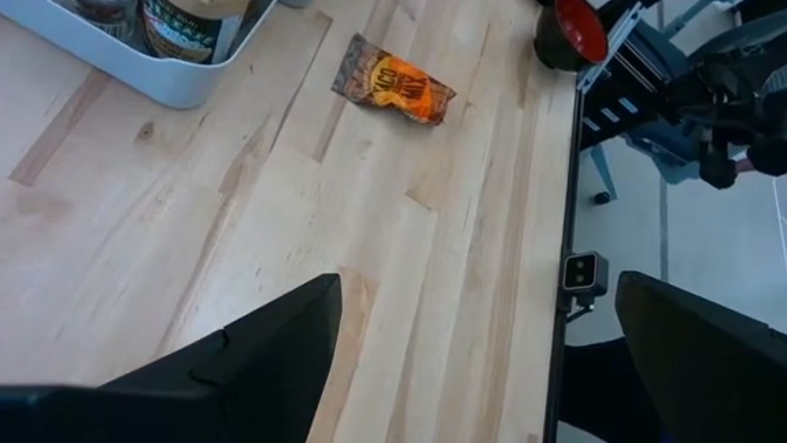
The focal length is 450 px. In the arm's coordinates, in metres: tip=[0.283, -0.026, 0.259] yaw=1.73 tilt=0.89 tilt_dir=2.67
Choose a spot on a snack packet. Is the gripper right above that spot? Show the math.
Snack packet: at (383, 82)
Where the gripper would land: (236, 339)
Gap right in the image ≈ 0.106 m
Gap up in the image ≈ 0.258 m
Image right, in the arm's axes = (cos(yaw), sin(yaw)) = (cos(1.73), sin(1.73)) = (-0.159, 0.987)
Image up, in the arm's axes = (-sin(yaw), cos(yaw)) = (-0.987, -0.159)
Move = gap right * image right + gap up * image up = 0.106 * (-0.159, 0.987) + 0.258 * (-0.987, -0.159) = (-0.271, 0.064) m
New position = tip + move = (0.283, -0.026) + (-0.271, 0.064) = (0.012, 0.038) m
Distance to move = sqrt((-0.271)^2 + 0.064^2) = 0.278 m
Lined up (within 0.02 m)? 0.278 >= 0.02, so no
